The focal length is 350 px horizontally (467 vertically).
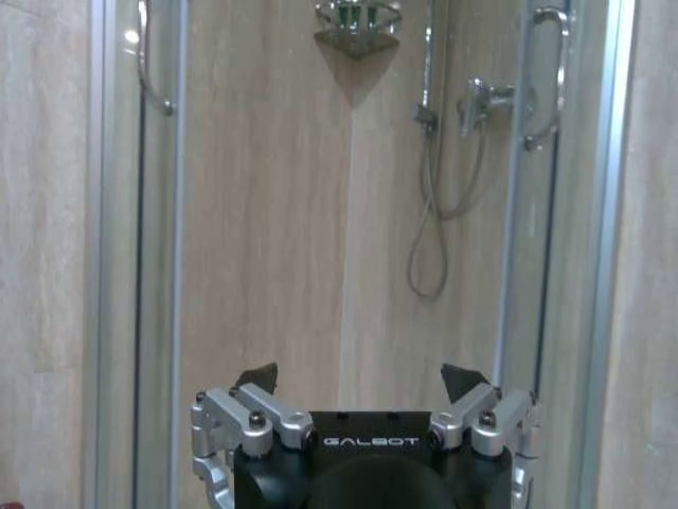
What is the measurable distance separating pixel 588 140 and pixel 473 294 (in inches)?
15.68

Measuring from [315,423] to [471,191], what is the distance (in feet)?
3.187

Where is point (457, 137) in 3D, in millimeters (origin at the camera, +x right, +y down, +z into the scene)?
(348, -279, 1046)

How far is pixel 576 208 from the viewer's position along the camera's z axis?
2.723 ft

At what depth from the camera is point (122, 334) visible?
86.1cm

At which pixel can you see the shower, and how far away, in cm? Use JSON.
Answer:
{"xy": [426, 119], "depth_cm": 106.6}

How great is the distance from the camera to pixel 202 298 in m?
1.017

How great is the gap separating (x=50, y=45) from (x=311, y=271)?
2.750 ft

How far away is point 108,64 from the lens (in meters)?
0.802

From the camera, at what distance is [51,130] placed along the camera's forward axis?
2.501 feet

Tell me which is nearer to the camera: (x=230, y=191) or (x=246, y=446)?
(x=246, y=446)

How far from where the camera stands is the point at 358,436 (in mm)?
138

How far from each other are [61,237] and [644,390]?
4.324 ft

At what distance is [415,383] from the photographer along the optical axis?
1127mm

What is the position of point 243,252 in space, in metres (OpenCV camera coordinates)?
(-0.316, -0.016, 1.097)

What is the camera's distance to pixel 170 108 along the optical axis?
53.3 cm

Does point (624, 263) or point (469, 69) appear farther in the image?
point (469, 69)

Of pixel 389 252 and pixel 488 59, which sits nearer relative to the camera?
pixel 488 59
